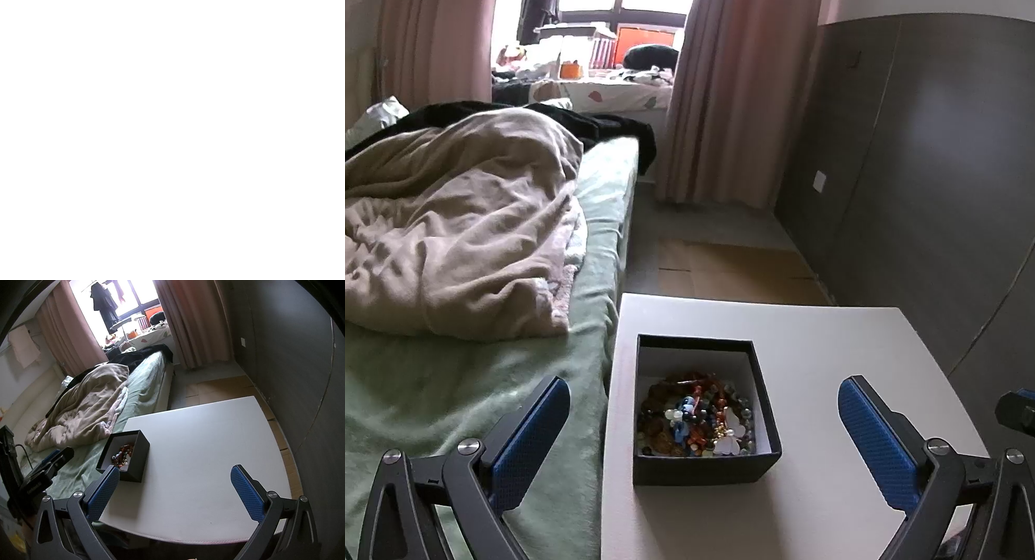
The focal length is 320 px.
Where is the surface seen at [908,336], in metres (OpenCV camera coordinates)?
(0.326, 0.085, 0.396)

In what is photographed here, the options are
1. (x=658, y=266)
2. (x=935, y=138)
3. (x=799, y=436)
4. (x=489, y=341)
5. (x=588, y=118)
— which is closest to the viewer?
(x=799, y=436)

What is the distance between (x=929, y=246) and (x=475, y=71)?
2056mm

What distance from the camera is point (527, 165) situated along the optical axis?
0.507 metres

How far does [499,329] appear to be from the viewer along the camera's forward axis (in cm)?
29.7

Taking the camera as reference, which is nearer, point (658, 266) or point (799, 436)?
point (799, 436)

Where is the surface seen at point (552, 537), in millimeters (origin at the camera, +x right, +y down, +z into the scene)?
(-102, 185, 161)

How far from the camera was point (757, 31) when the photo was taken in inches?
45.68

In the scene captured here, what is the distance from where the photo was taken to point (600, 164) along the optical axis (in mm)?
829

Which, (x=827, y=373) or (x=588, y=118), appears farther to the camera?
(x=588, y=118)

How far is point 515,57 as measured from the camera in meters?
1.676

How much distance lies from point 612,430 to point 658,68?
171.1cm

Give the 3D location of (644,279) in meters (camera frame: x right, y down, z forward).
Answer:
(-0.164, -0.004, 1.166)

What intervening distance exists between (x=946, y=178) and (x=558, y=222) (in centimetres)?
93.8

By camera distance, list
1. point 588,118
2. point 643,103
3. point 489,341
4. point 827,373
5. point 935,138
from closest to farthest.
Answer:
point 489,341
point 827,373
point 935,138
point 588,118
point 643,103

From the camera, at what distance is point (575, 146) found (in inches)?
25.90

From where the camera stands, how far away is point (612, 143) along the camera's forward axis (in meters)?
1.034

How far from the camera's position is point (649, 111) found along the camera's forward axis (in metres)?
1.472

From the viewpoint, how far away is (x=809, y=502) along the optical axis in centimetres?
20.7

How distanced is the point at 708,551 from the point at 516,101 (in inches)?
73.01

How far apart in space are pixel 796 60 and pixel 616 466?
168.3cm

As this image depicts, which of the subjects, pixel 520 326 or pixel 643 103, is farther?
pixel 643 103

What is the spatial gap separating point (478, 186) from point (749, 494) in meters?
0.539
